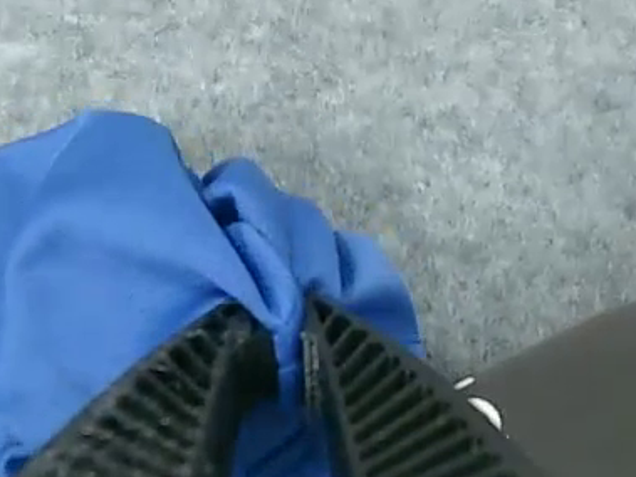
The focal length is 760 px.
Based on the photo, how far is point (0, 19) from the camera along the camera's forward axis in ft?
0.73

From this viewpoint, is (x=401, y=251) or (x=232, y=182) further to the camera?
(x=401, y=251)

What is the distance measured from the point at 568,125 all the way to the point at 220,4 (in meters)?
0.11

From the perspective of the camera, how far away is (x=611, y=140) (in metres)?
0.22

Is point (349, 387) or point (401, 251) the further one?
point (401, 251)

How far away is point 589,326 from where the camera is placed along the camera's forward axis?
175 millimetres

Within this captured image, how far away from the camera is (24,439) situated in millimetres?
133

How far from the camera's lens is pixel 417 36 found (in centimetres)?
23.3

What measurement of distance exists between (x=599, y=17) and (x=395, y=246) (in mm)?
110

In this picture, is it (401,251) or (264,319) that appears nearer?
(264,319)

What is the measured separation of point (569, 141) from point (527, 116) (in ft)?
0.05

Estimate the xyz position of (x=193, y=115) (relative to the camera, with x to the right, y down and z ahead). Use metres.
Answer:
(-0.035, -0.035, 0.215)

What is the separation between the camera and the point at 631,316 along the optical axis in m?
0.17

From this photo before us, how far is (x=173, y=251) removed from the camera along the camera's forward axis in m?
0.13

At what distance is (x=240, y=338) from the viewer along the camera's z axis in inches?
4.79

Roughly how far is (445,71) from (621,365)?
4.09 inches

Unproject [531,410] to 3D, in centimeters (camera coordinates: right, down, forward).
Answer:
(4.5, 3.6, 16.2)
